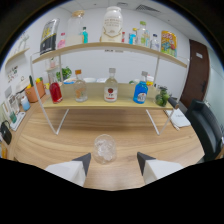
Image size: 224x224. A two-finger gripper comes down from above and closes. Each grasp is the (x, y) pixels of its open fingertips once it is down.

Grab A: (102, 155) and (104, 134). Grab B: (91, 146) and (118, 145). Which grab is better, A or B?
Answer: B

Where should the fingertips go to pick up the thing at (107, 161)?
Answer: [[90, 150], [119, 149]]

